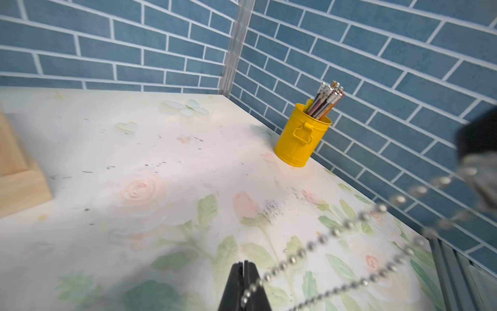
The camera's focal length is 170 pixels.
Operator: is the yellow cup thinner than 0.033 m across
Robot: No
